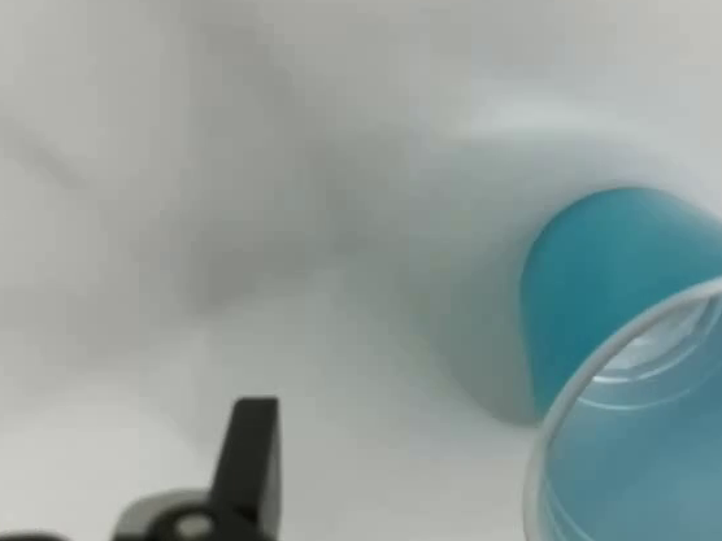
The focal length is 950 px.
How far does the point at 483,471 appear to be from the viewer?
32.7 cm

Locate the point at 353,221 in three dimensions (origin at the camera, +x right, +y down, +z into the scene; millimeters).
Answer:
(-2, -15, 293)

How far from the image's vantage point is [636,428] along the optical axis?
0.289 metres

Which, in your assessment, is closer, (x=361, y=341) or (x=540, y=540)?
(x=540, y=540)

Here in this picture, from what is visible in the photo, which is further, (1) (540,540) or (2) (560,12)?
(2) (560,12)

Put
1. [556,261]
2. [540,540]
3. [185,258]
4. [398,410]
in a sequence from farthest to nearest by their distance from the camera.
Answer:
[398,410] > [185,258] > [556,261] > [540,540]

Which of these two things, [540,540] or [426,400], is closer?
[540,540]

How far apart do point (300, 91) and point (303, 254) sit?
0.050 m

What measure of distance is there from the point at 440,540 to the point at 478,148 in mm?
143

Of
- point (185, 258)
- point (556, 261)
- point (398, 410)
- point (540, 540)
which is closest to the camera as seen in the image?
point (540, 540)

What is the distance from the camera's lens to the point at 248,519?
0.401ft

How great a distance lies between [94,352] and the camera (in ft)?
1.006

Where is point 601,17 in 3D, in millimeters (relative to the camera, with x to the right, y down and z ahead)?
(68, -71, 273)

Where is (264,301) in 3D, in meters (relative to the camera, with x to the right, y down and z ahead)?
(-0.031, 0.010, 0.302)

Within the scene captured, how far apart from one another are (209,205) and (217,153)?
0.053ft

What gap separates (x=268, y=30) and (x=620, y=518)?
0.165 m

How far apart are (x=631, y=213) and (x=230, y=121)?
4.62 inches

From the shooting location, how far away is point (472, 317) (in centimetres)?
30.5

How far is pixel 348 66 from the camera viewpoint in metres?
0.277

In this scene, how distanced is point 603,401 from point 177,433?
0.141 metres

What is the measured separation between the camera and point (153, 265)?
29.7cm

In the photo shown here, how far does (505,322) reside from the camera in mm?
306

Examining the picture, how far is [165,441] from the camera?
0.320 m
